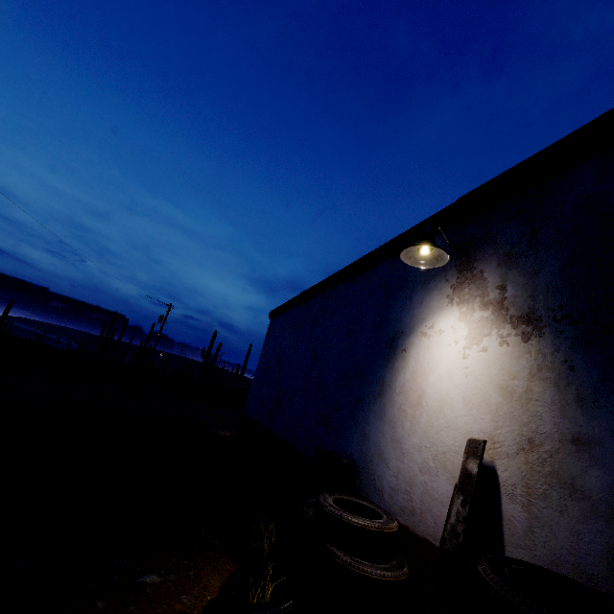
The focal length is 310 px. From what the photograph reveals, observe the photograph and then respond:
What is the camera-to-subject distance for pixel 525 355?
2.36 m

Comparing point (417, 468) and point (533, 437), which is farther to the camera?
point (417, 468)

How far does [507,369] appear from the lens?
246cm

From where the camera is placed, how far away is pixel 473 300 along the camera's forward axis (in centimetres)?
298

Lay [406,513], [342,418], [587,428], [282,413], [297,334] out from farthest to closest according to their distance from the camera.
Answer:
1. [297,334]
2. [282,413]
3. [342,418]
4. [406,513]
5. [587,428]

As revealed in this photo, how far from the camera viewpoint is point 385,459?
3367mm

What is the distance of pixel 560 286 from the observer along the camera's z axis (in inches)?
90.3

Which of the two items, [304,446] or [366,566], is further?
[304,446]

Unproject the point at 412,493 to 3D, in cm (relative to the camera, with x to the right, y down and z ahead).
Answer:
(99, 176, 289)

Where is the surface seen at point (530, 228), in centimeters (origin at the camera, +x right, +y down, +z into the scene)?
(195, -68, 268)

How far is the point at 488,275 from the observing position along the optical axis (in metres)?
2.92

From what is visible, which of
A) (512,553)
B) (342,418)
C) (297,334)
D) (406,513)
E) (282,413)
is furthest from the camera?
(297,334)

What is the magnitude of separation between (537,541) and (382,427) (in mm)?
1756

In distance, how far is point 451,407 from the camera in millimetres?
2814

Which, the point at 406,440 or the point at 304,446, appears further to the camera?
the point at 304,446

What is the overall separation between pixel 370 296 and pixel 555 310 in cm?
270

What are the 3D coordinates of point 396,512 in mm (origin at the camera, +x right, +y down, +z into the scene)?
(872, 2000, 2984)

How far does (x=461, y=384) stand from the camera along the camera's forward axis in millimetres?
2793

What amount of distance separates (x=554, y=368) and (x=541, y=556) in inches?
45.9

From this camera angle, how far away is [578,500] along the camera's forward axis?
181 centimetres

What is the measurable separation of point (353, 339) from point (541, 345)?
2.80m

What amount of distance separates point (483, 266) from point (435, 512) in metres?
2.28

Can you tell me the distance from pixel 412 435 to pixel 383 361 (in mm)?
1048
